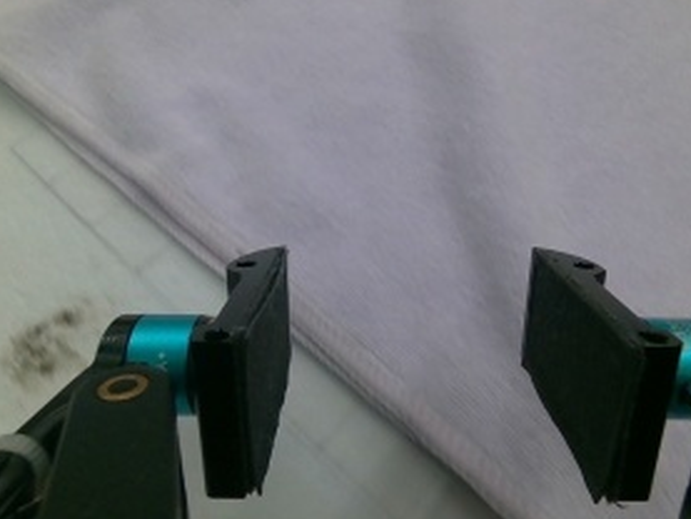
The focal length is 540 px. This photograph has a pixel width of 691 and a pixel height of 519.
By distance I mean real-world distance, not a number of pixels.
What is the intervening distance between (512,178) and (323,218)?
0.197 feet

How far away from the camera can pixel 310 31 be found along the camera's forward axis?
20.8 centimetres

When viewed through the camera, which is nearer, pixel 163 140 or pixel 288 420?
pixel 288 420

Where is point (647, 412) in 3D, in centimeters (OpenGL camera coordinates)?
(3.9, -2.0, -6.8)

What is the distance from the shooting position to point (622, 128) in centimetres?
17.8

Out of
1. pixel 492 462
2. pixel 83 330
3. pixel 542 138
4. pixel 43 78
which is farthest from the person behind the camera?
pixel 43 78

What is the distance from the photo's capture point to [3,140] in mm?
182

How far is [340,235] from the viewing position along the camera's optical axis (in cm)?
15.7

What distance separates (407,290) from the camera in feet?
0.482

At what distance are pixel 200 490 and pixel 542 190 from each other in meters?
0.125

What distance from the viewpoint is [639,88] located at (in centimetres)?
18.7

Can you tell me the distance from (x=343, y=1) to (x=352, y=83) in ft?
0.163

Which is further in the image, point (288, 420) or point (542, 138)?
point (542, 138)

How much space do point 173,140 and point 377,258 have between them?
8.1 cm

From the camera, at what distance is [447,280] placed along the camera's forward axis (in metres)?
0.148

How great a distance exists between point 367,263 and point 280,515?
0.222 ft

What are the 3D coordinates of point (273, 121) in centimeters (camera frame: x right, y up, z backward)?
(-2.4, 4.6, -18.3)

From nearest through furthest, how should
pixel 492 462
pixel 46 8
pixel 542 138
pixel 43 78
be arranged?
pixel 492 462
pixel 542 138
pixel 43 78
pixel 46 8

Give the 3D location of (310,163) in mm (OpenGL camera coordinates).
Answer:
(-11, 30, -172)

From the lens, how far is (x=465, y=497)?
11.9cm

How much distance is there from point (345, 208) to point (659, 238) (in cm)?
9.2

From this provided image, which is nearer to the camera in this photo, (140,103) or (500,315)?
(500,315)

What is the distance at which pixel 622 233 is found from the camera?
6.10 inches
